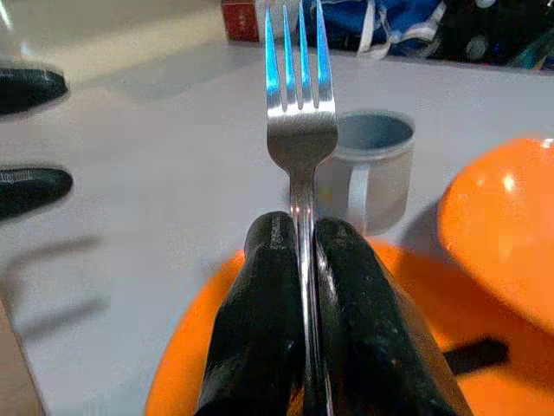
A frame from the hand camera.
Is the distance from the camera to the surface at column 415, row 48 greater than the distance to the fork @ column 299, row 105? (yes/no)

yes

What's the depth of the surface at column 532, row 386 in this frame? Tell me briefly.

It's roughly 0.17 meters from the lens.

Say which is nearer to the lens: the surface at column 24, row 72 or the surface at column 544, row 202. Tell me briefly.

Closer: the surface at column 24, row 72

